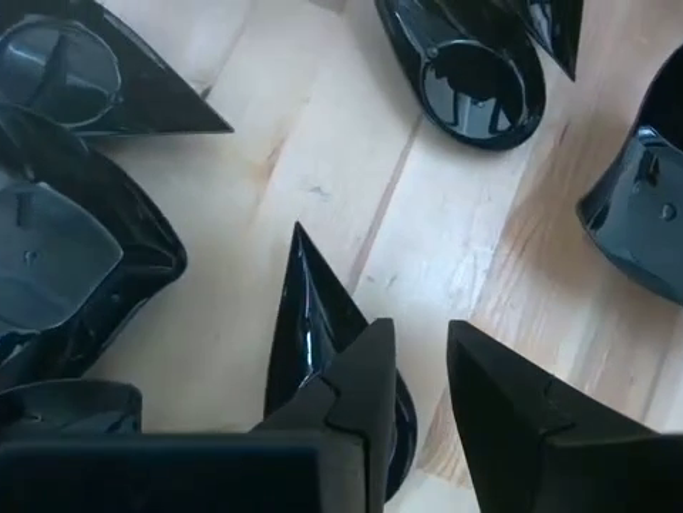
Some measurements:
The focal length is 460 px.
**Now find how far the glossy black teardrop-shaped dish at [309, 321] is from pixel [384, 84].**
9.2 centimeters.

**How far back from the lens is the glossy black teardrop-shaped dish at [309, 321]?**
14.3 centimeters.

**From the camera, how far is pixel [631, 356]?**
16.7 centimeters.

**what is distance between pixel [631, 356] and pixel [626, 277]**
3.0 centimeters.

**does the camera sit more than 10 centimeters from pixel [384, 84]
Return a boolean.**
True

